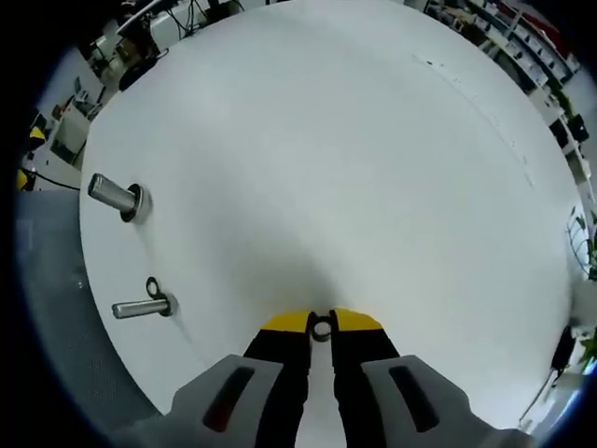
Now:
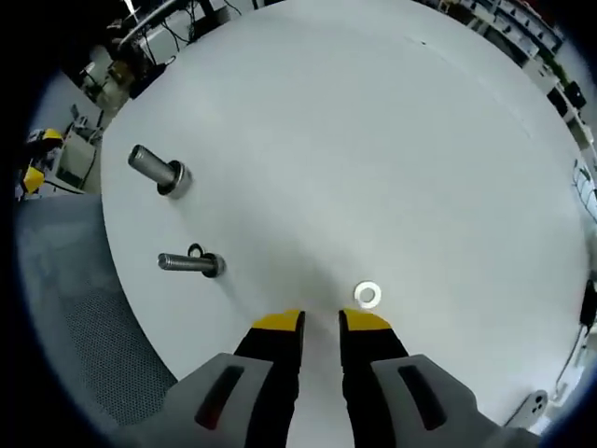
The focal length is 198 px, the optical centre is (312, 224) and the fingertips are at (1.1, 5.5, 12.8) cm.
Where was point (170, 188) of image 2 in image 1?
[131, 214]
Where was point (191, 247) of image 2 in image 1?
[148, 281]
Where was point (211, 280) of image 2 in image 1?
[165, 319]
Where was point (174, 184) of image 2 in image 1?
[135, 211]
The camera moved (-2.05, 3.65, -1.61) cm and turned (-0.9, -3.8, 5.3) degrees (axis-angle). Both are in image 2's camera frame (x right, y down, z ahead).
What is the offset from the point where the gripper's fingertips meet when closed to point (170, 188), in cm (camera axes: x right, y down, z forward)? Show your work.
In image 1: (131, 214)
Lens distortion: too large to triangulate
Depth ≈ 14.0 cm
Right of the camera ≈ -12.6 cm
Down from the camera ≈ -3.2 cm
From the fingertips = (right, down, depth) - fingertips = (-12.6, -3.2, 14.0) - (1.1, 5.5, 12.8) = (-13.7, -8.7, 1.2) cm
Would the fingertips close on that exact spot? no
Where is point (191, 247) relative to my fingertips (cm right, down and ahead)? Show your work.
In image 1: (148, 281)
Lens distortion: too large to triangulate
Depth ≈ 14.5 cm
Right of the camera ≈ -10.3 cm
Down from the camera ≈ 2.0 cm
From the fingertips = (right, down, depth) - fingertips = (-10.3, 2.0, 14.5) - (1.1, 5.5, 12.8) = (-11.4, -3.5, 1.7) cm
Would the fingertips close on that exact spot? no
